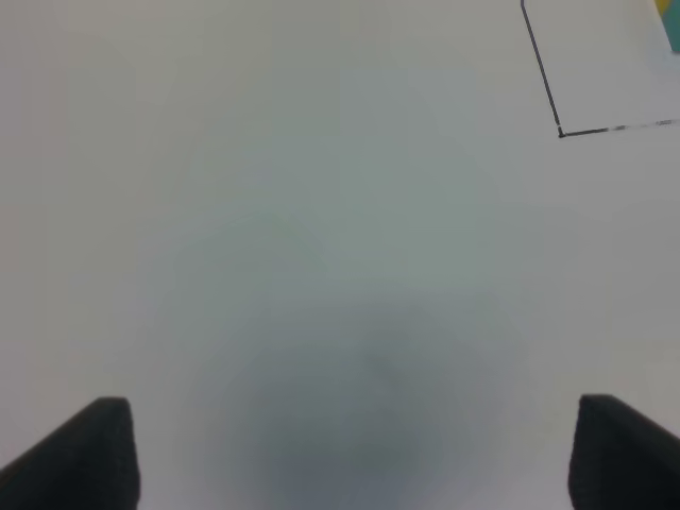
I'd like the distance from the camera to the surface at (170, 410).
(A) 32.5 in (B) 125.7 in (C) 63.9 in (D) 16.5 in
D
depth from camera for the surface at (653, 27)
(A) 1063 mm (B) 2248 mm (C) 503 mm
C
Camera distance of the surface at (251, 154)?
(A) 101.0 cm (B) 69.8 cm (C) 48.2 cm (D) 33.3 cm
C
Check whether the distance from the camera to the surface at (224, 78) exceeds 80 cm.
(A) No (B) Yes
A
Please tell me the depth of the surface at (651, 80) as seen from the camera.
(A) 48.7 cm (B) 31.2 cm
A
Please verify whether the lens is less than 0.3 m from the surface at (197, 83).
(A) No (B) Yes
A
